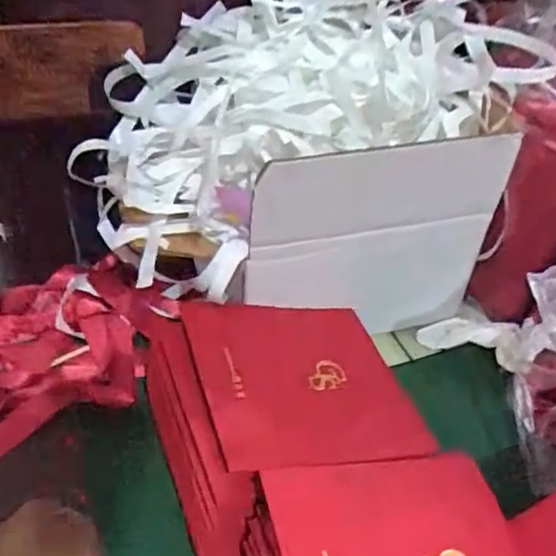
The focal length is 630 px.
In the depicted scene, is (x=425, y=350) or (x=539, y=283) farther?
(x=425, y=350)

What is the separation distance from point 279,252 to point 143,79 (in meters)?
0.156

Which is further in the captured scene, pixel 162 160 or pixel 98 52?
pixel 98 52

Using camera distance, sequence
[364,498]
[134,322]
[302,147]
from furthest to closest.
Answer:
[134,322] → [302,147] → [364,498]

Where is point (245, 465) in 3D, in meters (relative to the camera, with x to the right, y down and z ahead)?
(-0.018, 0.103, 0.343)

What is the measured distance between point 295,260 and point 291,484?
165mm

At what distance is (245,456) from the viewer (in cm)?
34.7

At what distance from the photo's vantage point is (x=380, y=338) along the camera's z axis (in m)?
0.531

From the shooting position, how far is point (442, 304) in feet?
1.695

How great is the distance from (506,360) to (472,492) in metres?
0.164

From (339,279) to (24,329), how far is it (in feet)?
0.804

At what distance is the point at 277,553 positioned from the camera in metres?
0.310

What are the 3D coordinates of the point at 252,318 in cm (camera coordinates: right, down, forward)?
(-1.8, 2.9, 44.8)

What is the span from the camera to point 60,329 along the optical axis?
1.590 ft

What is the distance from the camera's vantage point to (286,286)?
18.28 inches

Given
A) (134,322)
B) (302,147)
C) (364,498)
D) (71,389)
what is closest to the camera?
(364,498)

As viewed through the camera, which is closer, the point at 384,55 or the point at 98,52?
the point at 384,55

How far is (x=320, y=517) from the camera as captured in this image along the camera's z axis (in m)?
0.325

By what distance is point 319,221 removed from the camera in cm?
42.3

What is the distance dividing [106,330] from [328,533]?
24.7cm

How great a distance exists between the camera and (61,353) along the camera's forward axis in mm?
483

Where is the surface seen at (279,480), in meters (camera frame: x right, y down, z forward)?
(0.001, 0.109, 0.337)

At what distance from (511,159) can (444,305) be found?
0.134 metres
